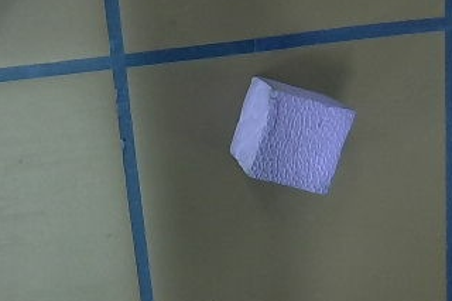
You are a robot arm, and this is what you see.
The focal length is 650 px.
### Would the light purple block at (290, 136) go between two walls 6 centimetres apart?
no

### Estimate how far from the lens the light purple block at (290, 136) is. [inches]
I'd estimate 16.4 inches.

